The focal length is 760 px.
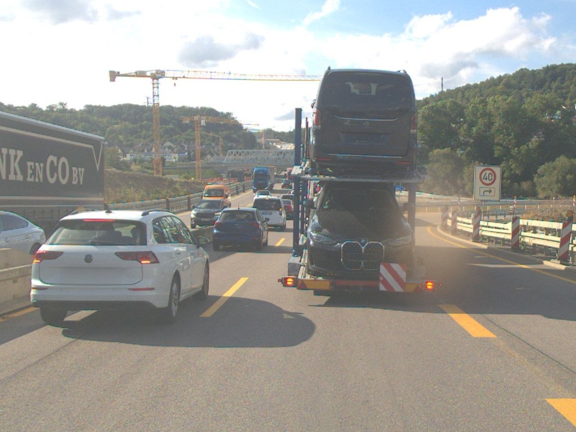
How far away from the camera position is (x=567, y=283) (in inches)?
639

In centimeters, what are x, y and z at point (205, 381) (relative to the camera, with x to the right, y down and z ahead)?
(-74, 141, 696)

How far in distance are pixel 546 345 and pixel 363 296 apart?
15.0 ft

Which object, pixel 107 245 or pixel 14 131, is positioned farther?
pixel 14 131

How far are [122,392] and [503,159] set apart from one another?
31.4 metres

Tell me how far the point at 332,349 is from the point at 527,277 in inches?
408

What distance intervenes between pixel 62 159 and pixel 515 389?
2346 cm

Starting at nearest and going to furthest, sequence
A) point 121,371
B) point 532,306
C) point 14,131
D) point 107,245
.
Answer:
point 121,371 → point 107,245 → point 532,306 → point 14,131

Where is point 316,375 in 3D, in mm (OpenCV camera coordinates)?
(269, 1435, 7241)

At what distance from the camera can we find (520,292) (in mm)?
14396

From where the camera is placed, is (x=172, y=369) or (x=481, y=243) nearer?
(x=172, y=369)

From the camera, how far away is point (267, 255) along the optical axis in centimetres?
2485

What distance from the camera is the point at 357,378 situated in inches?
278

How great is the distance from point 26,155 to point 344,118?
1515cm

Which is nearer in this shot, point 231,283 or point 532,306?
point 532,306

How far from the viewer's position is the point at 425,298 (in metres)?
13.2

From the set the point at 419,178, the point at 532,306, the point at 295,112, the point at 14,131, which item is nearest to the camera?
the point at 532,306

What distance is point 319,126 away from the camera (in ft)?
42.2

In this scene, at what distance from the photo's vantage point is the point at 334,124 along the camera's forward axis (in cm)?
1280

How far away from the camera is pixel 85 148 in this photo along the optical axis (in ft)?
98.2

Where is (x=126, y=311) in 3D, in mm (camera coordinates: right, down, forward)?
(-1890, 1070, 9195)

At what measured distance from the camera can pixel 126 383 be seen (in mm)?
6955

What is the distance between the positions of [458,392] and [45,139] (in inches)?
869
